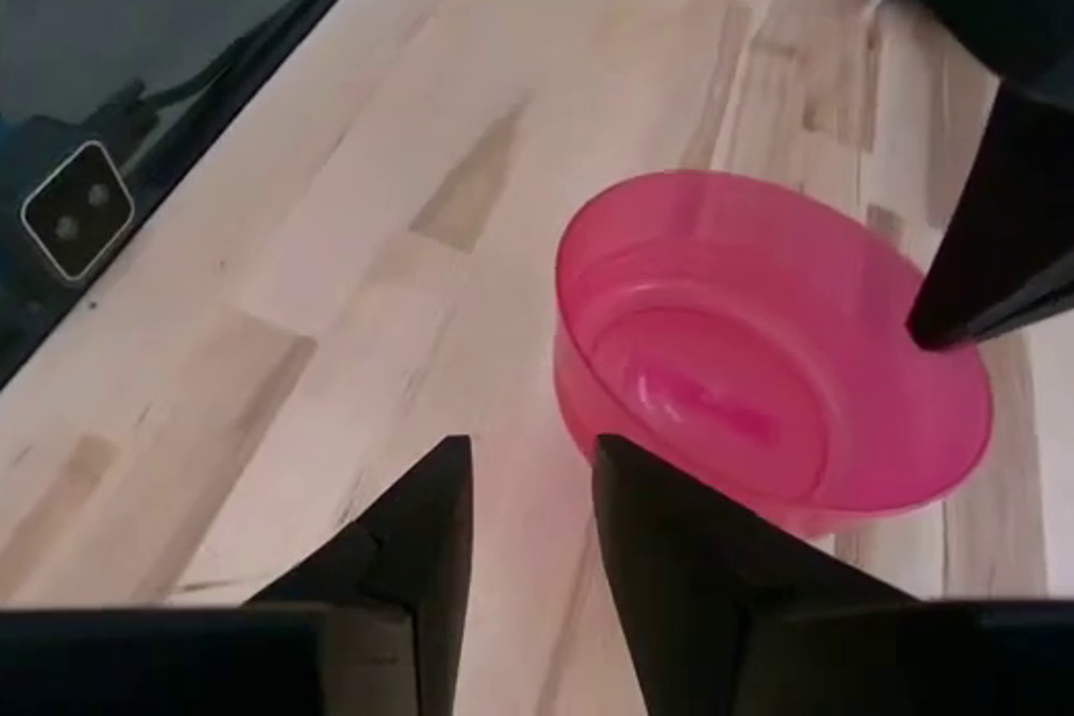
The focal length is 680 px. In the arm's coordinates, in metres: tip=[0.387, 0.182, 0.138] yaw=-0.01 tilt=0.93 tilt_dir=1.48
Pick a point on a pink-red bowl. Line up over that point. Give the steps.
Pink-red bowl: at (739, 356)
Going straight down, the gripper lands at: (467, 627)
Offset right in the image ≈ 0.080 m
Offset up in the image ≈ 0.071 m
Image right, in the arm's axes = (cos(yaw), sin(yaw)) = (cos(-0.01), sin(-0.01)) = (1.000, -0.010)
Image up, in the arm's axes = (-sin(yaw), cos(yaw)) = (0.010, 1.000)
Move = offset right · image right + offset up · image up = 0.080 · (1.000, -0.010) + 0.071 · (0.010, 1.000) = (0.081, 0.070) m
New position = tip + move = (0.387, 0.182) + (0.081, 0.070) = (0.468, 0.252) m
Length of the move = √(0.081² + 0.070²) = 0.107 m
Lined up before the move (within 0.02 m)? 0.107 ≥ 0.02, so no
